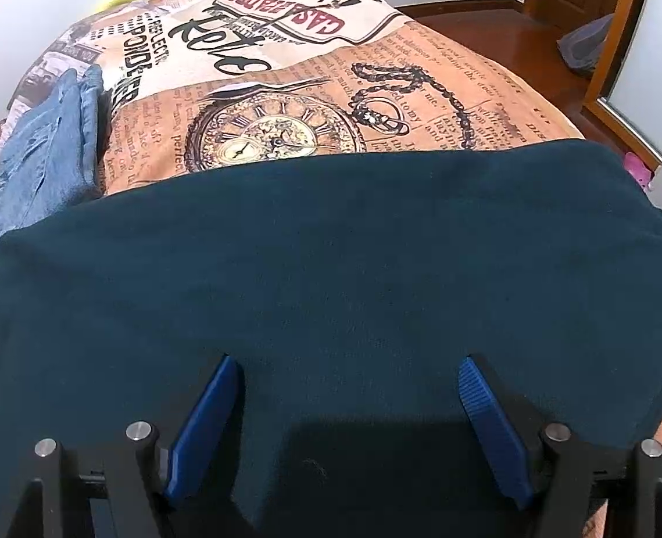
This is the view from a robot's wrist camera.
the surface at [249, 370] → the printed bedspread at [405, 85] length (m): 0.27
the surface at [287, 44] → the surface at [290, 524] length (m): 0.43
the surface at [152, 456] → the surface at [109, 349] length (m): 0.08
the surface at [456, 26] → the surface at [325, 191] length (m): 1.82
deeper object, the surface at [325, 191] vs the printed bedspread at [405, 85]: printed bedspread at [405, 85]
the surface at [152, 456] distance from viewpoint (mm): 65
